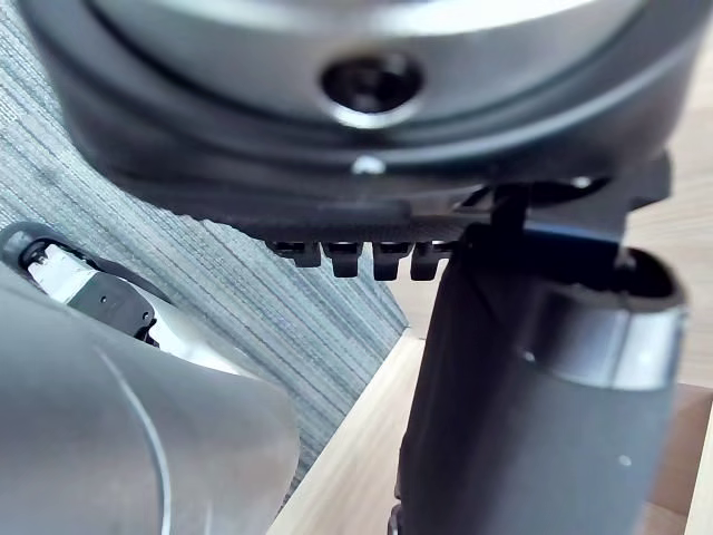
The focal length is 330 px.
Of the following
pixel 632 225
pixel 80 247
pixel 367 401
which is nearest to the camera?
pixel 632 225

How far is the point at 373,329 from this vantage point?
2.192ft

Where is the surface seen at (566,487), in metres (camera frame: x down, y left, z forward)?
(0.027, -0.027, 0.046)

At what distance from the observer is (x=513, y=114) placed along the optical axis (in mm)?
44

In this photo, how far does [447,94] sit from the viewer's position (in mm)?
43

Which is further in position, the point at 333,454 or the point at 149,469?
the point at 333,454

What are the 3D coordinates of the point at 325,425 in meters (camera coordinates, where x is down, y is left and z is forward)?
(0.252, 0.081, 0.607)

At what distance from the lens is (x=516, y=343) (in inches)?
1.75

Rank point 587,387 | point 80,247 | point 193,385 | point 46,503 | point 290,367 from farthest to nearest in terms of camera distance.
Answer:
point 290,367 → point 80,247 → point 193,385 → point 46,503 → point 587,387

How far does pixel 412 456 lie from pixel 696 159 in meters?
0.267

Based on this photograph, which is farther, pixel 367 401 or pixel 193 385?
pixel 367 401

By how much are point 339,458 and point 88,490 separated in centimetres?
55.8

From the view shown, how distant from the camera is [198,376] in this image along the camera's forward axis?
0.147 meters

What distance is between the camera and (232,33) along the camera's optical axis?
0.039 meters

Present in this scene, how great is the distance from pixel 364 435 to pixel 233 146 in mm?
619

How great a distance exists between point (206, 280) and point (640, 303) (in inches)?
20.93

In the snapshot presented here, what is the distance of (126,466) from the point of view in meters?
0.089

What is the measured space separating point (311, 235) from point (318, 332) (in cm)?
53.2

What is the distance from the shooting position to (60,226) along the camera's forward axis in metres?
0.403

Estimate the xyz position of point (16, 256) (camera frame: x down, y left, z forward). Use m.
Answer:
(-0.034, 0.396, 0.367)

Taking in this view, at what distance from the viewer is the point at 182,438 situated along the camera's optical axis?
111 millimetres

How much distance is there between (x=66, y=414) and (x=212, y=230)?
460mm

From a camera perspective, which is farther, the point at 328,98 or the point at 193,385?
the point at 193,385
